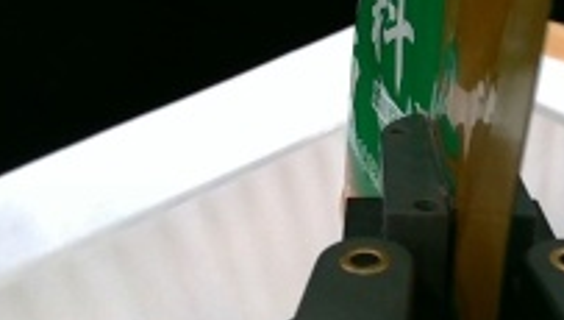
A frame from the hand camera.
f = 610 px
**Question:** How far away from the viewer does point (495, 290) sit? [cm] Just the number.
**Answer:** 6.7

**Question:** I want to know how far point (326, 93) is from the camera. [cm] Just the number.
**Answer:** 44.1

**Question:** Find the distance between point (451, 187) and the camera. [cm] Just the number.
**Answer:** 8.4

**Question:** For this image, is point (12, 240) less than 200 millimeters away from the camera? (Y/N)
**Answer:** N.

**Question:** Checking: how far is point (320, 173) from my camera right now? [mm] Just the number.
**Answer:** 215

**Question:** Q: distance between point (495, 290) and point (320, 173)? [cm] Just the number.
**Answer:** 14.9

